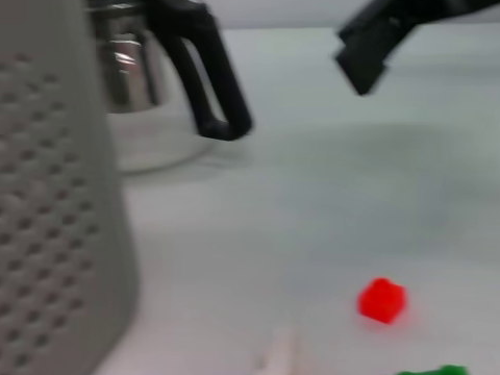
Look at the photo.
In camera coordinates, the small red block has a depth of twenty-eight centimetres.
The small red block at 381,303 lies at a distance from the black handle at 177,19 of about twenty-three centimetres.
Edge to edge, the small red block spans two centimetres.
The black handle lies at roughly forty centimetres from the camera.
